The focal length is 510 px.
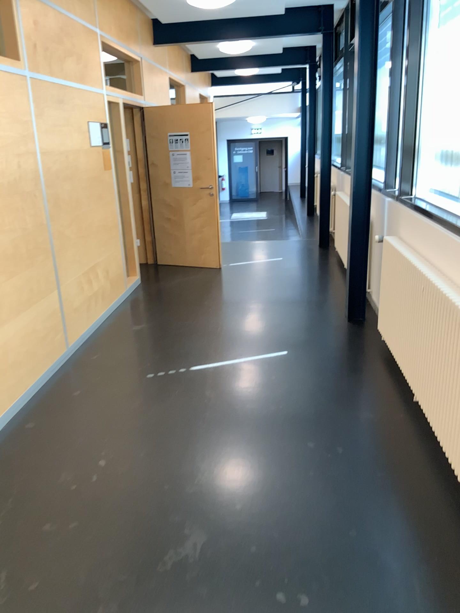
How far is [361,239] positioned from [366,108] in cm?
113

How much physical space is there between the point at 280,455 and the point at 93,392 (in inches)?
55.2

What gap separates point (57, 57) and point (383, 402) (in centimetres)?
345

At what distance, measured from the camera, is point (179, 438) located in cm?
288

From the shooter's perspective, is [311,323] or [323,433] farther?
[311,323]

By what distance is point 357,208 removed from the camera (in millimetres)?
4234

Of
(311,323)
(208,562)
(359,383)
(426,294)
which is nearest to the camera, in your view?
(208,562)

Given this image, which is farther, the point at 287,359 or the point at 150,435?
the point at 287,359

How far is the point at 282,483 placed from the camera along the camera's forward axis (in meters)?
2.45

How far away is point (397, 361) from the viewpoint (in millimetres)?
3383

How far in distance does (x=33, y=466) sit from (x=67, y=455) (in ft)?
0.57

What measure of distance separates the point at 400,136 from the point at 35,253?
302 centimetres

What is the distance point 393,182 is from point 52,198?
9.16ft

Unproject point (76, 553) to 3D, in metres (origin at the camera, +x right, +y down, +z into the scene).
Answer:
(-0.62, 1.04, 2.09)

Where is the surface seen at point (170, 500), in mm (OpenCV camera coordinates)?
(-273, 932, 2377)

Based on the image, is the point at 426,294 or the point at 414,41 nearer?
the point at 426,294

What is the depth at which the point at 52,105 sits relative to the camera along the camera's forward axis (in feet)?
12.4

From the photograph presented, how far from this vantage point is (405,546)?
6.77ft

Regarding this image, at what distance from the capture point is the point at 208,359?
387 cm

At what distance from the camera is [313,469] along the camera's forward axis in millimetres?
2549

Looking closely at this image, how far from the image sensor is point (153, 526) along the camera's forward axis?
87.3 inches

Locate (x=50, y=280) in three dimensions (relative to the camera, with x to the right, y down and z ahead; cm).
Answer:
(-129, -14, 371)

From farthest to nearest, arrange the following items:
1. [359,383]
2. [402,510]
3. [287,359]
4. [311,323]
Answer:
1. [311,323]
2. [287,359]
3. [359,383]
4. [402,510]
